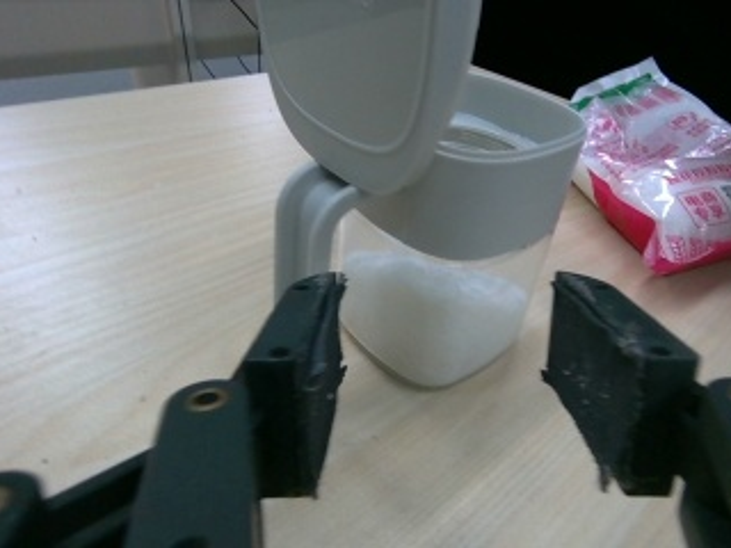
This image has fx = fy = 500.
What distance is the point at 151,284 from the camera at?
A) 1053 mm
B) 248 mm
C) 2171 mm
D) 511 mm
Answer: B
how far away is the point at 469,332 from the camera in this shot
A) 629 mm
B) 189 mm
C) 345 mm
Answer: B
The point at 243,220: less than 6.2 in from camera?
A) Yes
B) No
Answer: B
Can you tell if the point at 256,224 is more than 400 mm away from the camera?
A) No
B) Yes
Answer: A
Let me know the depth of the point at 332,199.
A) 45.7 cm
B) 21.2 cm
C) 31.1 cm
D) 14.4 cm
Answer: D
